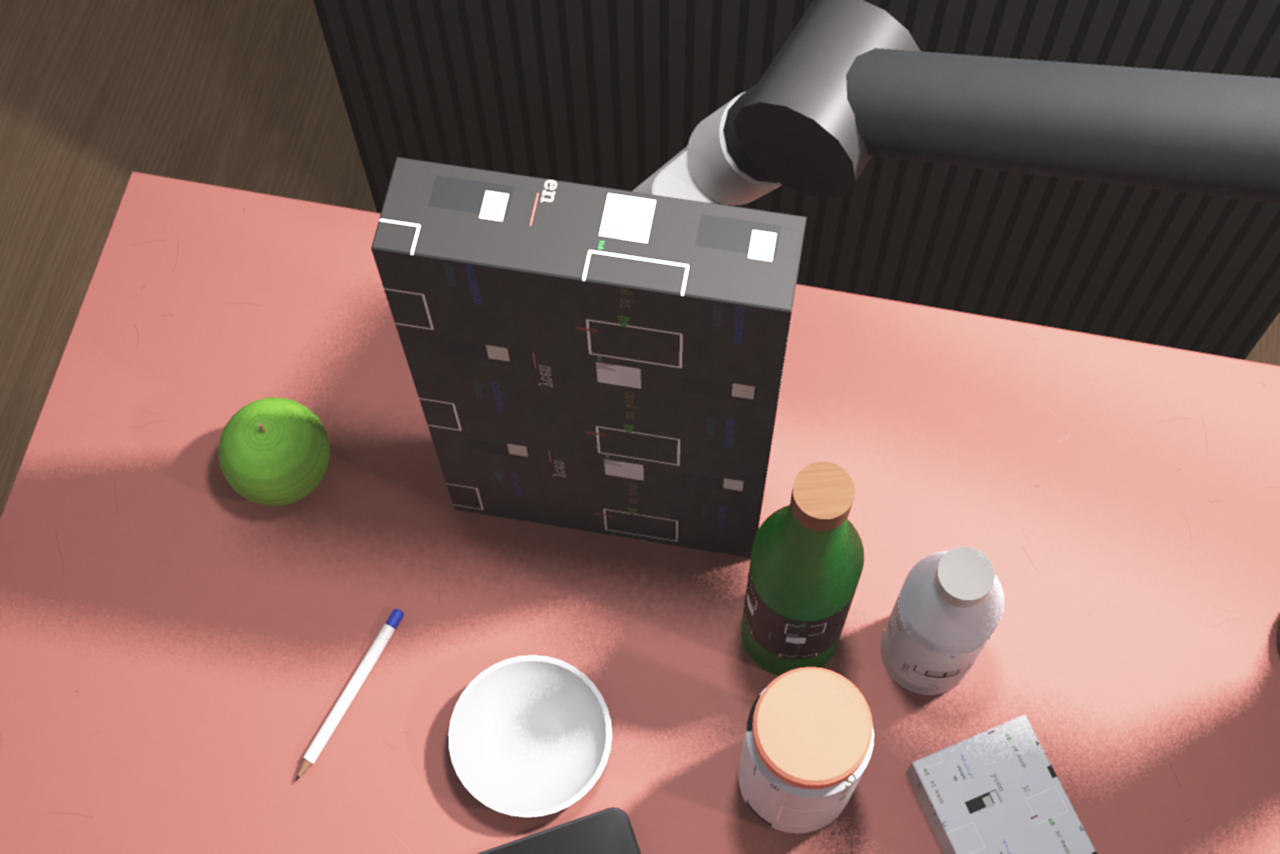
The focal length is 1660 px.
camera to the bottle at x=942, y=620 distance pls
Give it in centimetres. Depth: 89.2 cm.
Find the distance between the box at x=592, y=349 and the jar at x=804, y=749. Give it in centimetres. It's about 23.5 cm.
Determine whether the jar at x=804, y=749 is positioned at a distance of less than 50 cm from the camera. no
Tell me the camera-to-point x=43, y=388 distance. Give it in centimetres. About 207.2 cm from the camera.
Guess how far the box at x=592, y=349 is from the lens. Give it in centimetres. The depth is 79.8 cm.
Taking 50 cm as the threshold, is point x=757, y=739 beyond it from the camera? yes
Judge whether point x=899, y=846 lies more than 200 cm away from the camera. no
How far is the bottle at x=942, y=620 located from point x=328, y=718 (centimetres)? It's about 36.7 cm.
